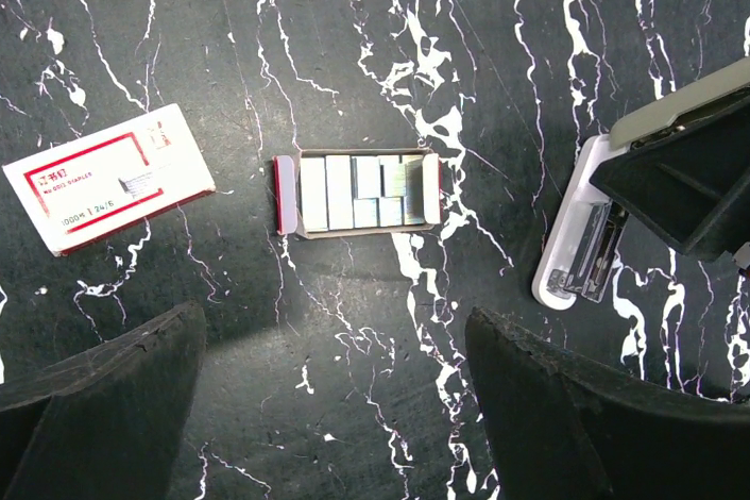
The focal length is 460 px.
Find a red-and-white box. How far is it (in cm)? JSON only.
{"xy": [106, 180], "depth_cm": 17.9}
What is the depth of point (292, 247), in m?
0.223
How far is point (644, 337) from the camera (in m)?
0.307
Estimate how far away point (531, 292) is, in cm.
27.3
